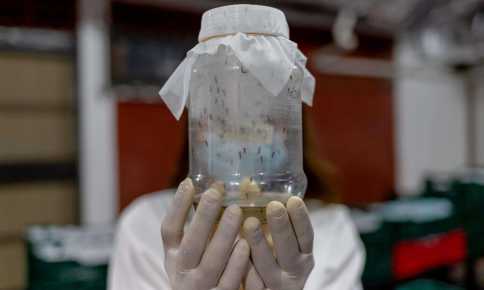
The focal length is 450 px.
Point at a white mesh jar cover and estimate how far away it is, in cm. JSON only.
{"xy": [245, 49], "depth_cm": 43.4}
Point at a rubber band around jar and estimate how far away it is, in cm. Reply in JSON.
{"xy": [234, 34], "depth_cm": 44.8}
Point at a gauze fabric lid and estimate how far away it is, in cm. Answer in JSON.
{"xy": [243, 20], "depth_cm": 44.6}
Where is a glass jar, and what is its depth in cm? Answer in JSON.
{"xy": [243, 135], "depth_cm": 44.3}
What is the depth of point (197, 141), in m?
0.468
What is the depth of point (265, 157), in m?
0.448
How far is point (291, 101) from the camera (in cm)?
47.2
